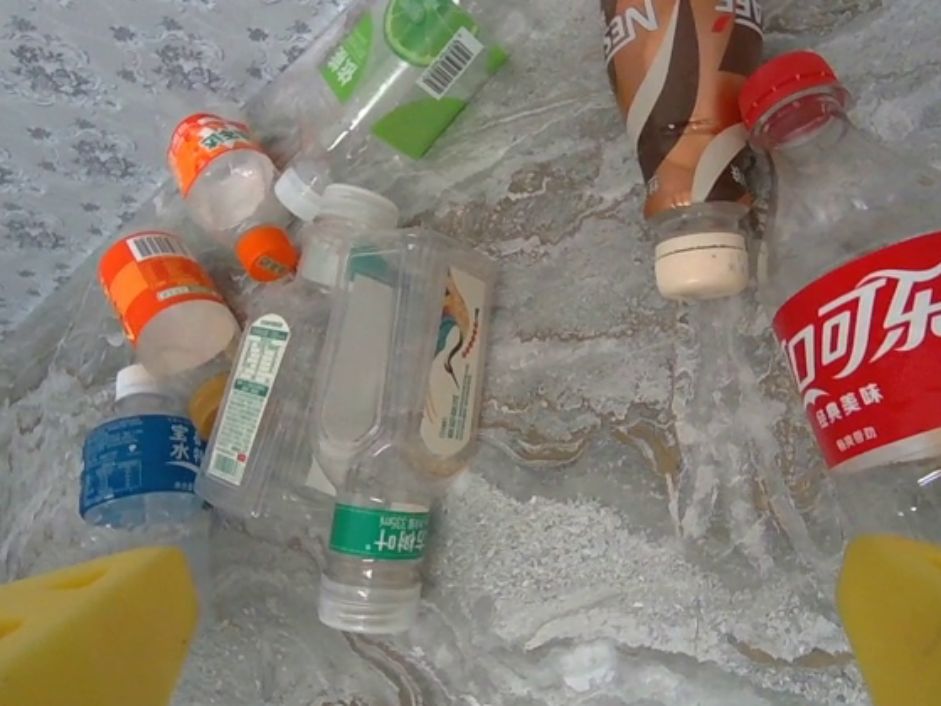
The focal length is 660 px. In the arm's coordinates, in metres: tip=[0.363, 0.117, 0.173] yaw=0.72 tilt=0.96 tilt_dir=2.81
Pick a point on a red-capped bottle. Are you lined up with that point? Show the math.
Red-capped bottle: pixel (908, 322)
Where the gripper would land if lowered vertically: (791, 561)
Error right in the image ≈ 0.050 m
Error up in the image ≈ 0.054 m
Image right, in the arm's axes = (cos(yaw), sin(yaw)) = (cos(0.72), sin(0.72)) = (0.752, 0.659)
Image up, in the arm's axes = (-sin(yaw), cos(yaw)) = (-0.659, 0.752)
Move = error right × image right + error up × image up = 0.050 × (0.752, 0.659) + 0.054 × (-0.659, 0.752) = (0.002, 0.074) m
Goal = tip + move = (0.363, 0.117) + (0.002, 0.074) = (0.365, 0.191) m
Distance to move = √(0.002² + 0.074²) = 0.074 m
Lined up (within 0.02 m)? 0.074 ≥ 0.02, so no
